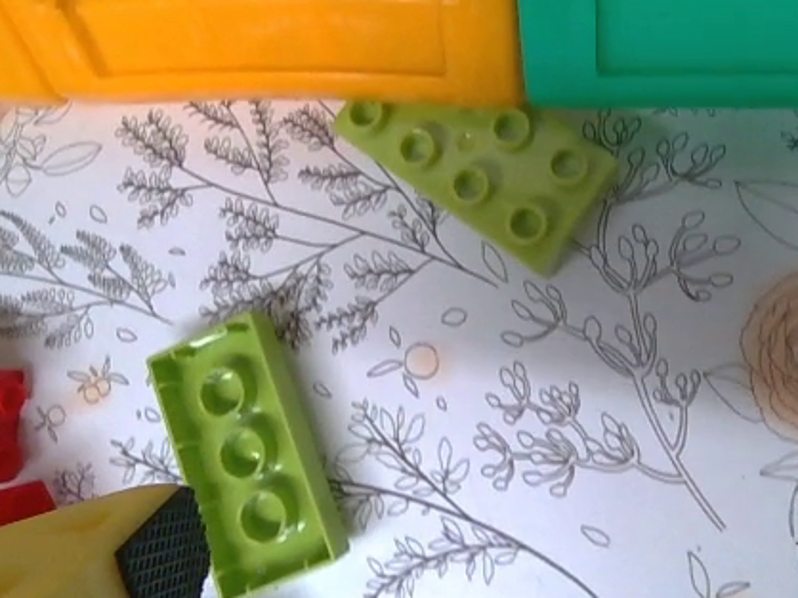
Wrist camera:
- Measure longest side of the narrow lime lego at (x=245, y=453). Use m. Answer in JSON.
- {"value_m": 0.064}
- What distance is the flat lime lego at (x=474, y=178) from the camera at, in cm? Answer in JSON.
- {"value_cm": 17.2}
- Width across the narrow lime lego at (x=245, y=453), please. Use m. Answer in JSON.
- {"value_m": 0.034}
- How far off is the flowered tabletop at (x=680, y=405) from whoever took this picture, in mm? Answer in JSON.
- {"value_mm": 174}
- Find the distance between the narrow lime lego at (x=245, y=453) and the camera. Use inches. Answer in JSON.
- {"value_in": 7.4}
